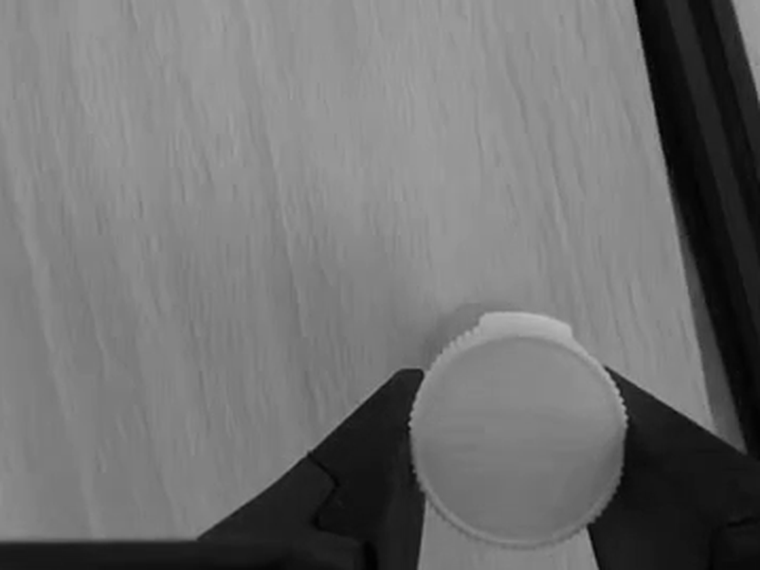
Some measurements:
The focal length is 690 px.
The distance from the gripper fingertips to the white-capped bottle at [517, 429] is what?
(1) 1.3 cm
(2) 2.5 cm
2

